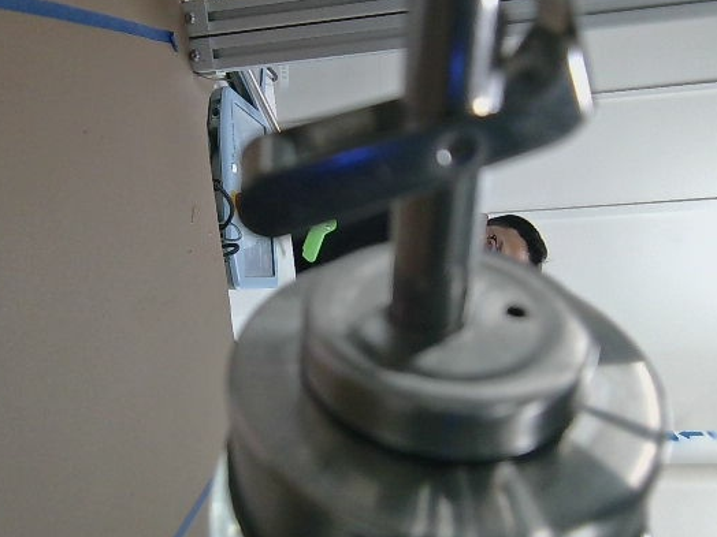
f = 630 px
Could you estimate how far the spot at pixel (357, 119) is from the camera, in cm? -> ~12.1 centimeters.
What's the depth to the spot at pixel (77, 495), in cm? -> ~37.9 centimeters.
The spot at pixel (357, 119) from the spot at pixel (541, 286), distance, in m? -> ~0.061 meters.
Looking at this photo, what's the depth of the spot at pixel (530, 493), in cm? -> ~11.8 centimeters.
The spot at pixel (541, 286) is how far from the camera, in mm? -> ~150 millimeters.
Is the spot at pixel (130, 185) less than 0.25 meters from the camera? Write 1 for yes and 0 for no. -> 0
